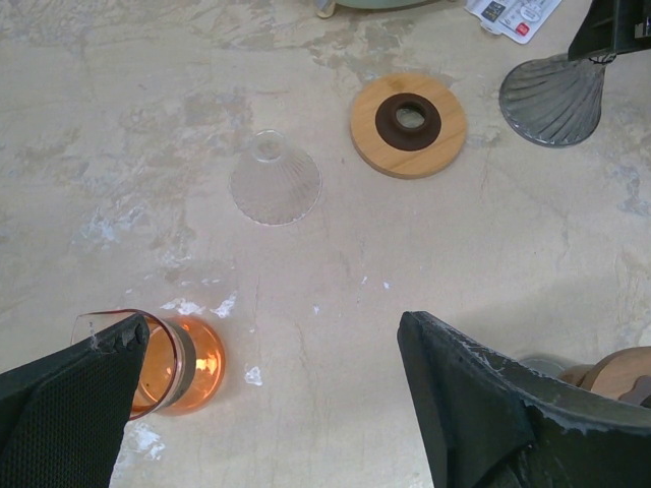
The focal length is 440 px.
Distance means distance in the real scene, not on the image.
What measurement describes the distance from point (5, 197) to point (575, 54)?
0.570 meters

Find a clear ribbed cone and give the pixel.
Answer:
(275,184)

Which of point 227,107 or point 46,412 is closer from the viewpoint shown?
point 46,412

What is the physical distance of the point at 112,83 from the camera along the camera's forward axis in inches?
18.76

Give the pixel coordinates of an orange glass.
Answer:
(171, 362)

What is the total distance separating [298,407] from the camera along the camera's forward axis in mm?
394

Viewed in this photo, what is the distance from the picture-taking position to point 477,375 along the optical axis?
3.89 inches

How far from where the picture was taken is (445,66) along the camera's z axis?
49.6 centimetres

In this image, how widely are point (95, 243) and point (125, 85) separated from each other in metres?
0.183

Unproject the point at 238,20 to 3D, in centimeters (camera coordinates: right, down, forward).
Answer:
(-10.2, -26.0, 50.4)

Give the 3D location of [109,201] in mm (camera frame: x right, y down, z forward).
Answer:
(-224, -44, 440)

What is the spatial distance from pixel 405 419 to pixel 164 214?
30.5 cm

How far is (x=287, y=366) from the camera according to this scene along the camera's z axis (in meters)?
0.403

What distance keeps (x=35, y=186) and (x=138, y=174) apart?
0.110m

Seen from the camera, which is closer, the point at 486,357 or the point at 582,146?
the point at 486,357

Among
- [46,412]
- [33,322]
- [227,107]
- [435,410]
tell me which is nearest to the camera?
[46,412]

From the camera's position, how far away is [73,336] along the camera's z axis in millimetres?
399

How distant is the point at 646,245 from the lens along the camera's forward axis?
447mm

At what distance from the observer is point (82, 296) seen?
1.355 ft
